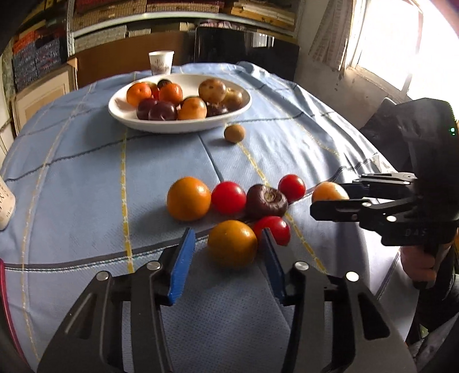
The move from the white bowl located at (120, 109) to the paper cup located at (160, 58) in camera left/right, up/down and forward/back is 0.7 centimetres to the right, 21.1 centimetres up and 11.0 centimetres forward.
The orange located at (188, 196) reaches the white bowl located at (120, 109) after moving, by the camera's directions, 15.6 centimetres to the left, 14.5 centimetres up and 10.7 centimetres forward.
